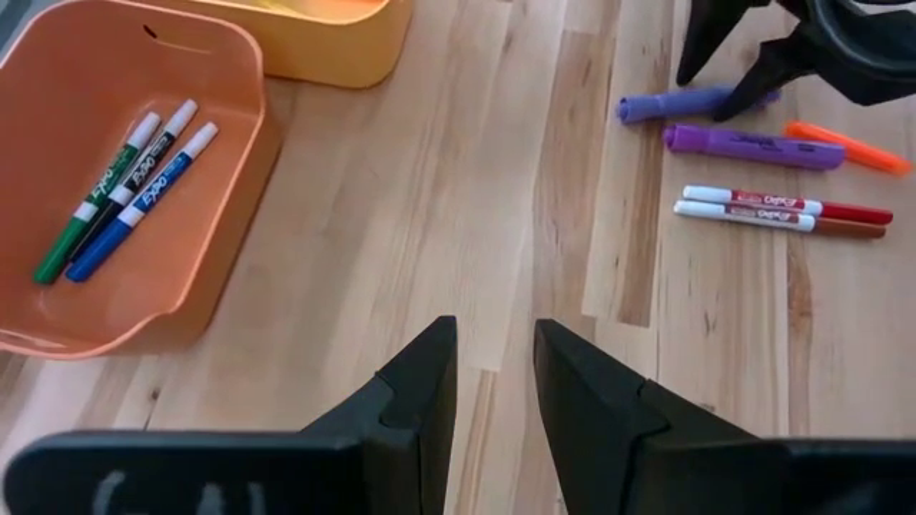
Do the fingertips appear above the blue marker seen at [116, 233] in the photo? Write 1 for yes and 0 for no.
0
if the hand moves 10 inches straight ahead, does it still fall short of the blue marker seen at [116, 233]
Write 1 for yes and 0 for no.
0
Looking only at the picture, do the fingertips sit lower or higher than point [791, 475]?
higher
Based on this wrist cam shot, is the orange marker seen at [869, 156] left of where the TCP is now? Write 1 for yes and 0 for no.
0
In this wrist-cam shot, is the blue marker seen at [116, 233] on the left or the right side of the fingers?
left
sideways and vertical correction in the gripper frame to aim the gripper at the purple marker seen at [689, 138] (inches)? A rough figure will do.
right: 6 inches; up: 1 inch
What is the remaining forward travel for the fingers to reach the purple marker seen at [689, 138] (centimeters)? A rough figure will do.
24 centimeters
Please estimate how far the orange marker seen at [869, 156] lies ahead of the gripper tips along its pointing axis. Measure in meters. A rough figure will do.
0.24 meters
